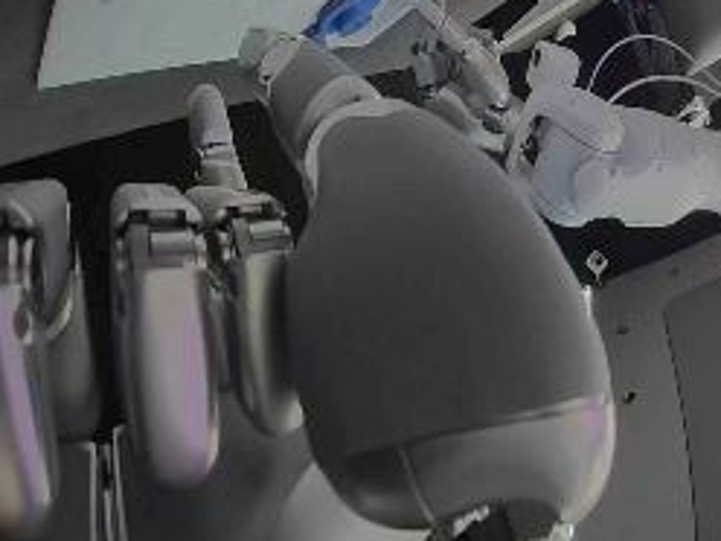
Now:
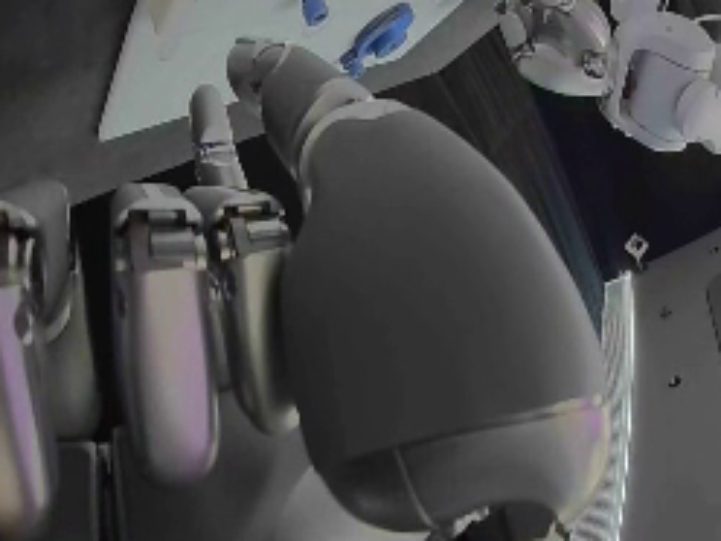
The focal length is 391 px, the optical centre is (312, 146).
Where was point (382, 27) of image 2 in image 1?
[346, 3]
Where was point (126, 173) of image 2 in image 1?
[71, 132]
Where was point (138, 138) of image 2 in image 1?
[82, 91]
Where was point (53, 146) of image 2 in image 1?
out of view
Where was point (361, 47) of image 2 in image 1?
[324, 23]
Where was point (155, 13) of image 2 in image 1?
out of view
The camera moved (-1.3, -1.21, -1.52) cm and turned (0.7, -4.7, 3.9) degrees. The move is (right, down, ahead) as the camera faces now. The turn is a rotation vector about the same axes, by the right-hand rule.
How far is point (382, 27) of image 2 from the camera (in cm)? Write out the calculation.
Match in image 1: (346, 3)
Lens distortion: too large to triangulate
Depth ≈ 32.6 cm
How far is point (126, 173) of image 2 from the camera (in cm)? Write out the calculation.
Match in image 1: (71, 132)
Lens distortion: too large to triangulate
Depth ≈ 31.6 cm
